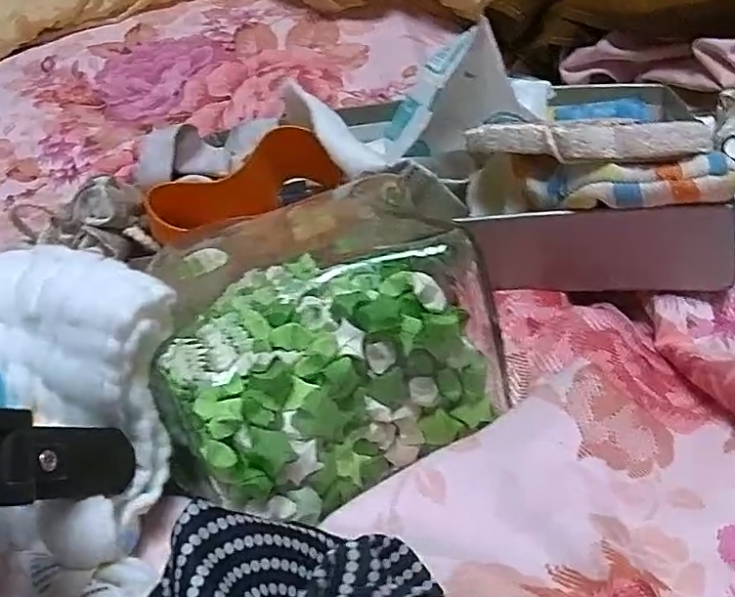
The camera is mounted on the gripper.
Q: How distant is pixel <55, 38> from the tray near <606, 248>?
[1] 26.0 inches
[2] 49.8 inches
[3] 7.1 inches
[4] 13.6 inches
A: [1] 26.0 inches
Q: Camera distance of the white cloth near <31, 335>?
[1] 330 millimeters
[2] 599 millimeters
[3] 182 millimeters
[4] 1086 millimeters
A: [3] 182 millimeters
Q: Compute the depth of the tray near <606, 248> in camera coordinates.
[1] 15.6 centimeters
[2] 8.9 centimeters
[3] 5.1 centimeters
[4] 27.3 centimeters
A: [4] 27.3 centimeters
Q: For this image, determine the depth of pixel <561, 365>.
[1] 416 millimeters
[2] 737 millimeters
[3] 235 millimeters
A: [3] 235 millimeters
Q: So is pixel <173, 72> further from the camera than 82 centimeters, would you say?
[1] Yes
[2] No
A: [2] No
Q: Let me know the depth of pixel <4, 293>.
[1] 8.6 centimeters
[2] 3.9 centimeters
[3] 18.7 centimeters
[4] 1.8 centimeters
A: [3] 18.7 centimeters
